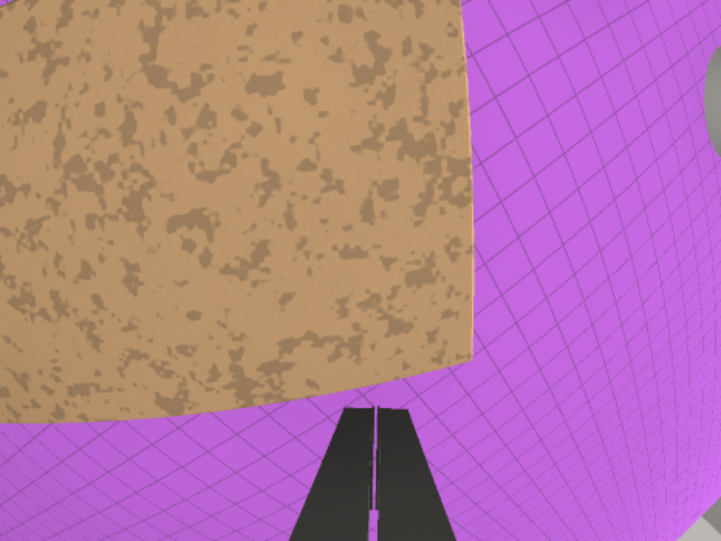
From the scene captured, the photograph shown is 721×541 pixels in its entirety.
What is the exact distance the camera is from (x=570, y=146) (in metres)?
0.107

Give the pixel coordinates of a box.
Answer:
(203,180)

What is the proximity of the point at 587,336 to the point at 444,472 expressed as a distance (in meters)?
0.074

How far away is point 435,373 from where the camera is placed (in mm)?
124

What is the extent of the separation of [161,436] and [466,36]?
0.144m

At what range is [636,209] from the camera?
12.1 cm

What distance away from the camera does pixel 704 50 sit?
10.6cm

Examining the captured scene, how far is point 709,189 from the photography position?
12.9 centimetres

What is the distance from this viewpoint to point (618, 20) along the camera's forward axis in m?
0.096

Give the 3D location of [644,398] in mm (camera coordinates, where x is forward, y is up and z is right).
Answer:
(164, -66, 138)

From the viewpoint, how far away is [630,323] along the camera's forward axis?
140 millimetres

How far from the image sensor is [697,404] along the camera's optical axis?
0.619 feet

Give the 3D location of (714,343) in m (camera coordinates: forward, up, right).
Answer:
(0.170, -0.046, 0.196)

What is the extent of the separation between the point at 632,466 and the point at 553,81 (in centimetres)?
21.9
